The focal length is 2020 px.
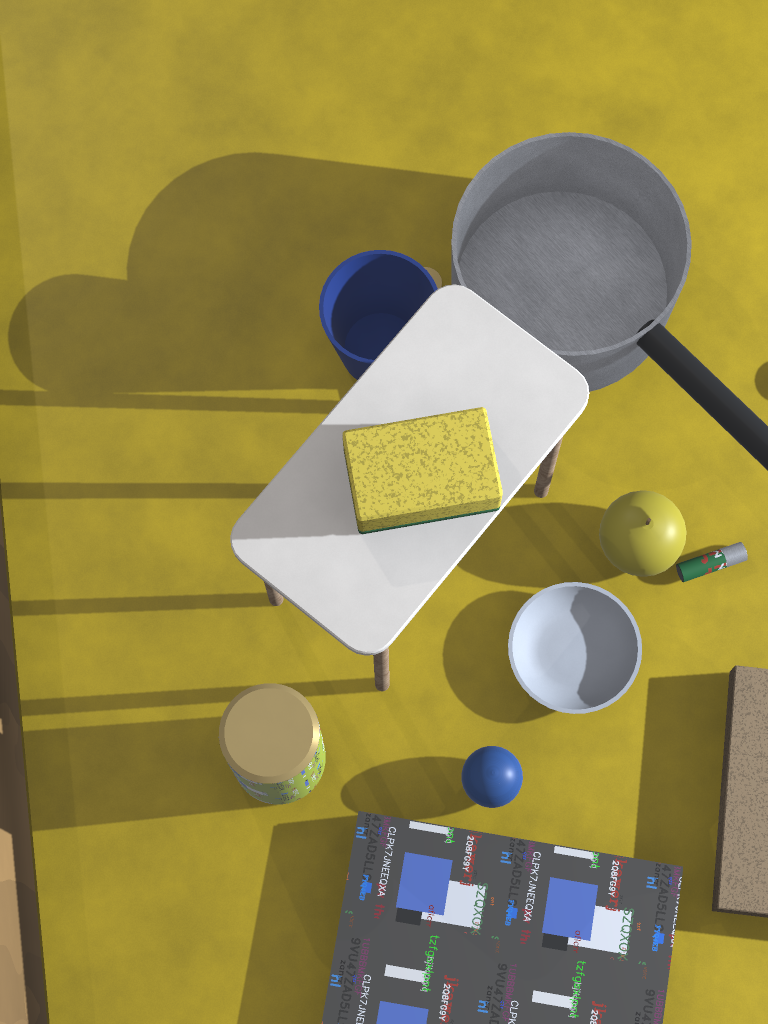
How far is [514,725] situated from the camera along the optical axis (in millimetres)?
1441

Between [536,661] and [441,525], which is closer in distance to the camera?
[441,525]

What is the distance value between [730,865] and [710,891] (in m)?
0.033

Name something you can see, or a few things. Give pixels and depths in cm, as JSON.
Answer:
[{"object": "sponge", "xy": [422, 470], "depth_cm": 123.6}, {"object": "battery", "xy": [711, 562], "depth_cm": 145.6}]

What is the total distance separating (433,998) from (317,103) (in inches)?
26.79

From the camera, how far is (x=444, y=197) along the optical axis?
154.6cm

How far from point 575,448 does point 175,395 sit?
29.9cm

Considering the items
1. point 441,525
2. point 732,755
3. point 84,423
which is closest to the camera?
point 441,525

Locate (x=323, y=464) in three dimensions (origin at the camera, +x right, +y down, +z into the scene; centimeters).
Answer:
(-3.8, -3.0, 127.4)

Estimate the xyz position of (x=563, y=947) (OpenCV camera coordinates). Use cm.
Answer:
(12.2, 29.6, 137.6)

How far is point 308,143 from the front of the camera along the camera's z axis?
155.8 centimetres

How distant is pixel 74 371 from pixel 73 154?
0.578 feet

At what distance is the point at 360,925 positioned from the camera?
138.1cm

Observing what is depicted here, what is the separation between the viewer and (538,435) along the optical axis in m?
1.278

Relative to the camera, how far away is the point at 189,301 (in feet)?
5.005

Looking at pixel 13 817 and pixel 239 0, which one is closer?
pixel 13 817

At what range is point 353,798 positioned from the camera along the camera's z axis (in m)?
1.428

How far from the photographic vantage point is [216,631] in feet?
4.790
